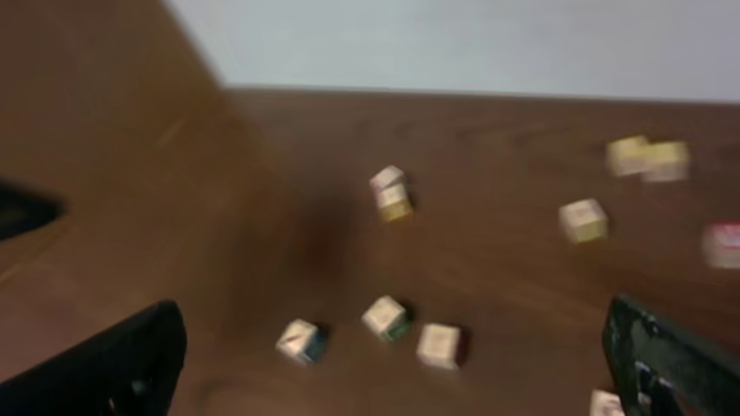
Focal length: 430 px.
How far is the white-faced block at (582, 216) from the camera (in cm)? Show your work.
Physical size: about 4.0 cm
Endpoints: (579, 202), (587, 239)
Size in the image = sqrt((587 - 579)^2 + (239 - 202)^2) = 38 px
Distance from the camera = focal length * physical size / size in the image = 430 * 4.0 / 38 = 45.3 cm
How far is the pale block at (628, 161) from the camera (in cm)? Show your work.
Physical size: about 4.2 cm
Endpoints: (626, 138), (630, 175)
Size in the image = sqrt((630 - 626)^2 + (175 - 138)^2) = 37 px
Distance from the camera = focal length * physical size / size in the image = 430 * 4.2 / 37 = 48.8 cm
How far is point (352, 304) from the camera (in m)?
0.50
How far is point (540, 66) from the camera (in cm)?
60.3
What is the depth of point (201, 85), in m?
1.07
